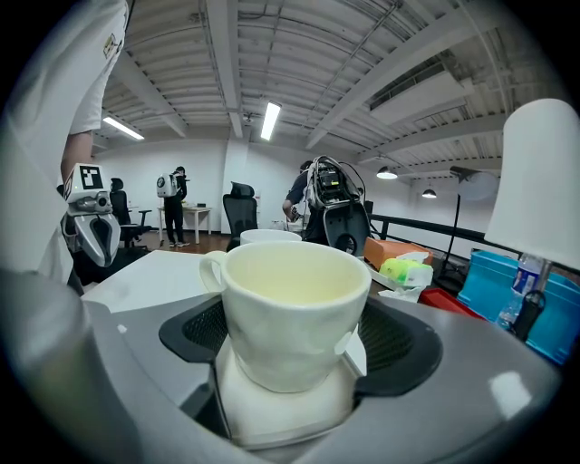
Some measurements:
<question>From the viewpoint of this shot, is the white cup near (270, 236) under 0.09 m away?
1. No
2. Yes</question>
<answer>1.</answer>
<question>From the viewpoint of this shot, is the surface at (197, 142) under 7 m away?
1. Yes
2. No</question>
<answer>1.</answer>
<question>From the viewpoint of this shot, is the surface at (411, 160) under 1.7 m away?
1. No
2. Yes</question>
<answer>1.</answer>
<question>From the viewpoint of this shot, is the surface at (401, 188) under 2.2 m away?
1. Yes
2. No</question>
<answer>2.</answer>
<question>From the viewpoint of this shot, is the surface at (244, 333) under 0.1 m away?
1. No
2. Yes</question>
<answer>2.</answer>
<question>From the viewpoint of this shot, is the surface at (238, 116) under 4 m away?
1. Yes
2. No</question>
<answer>1.</answer>
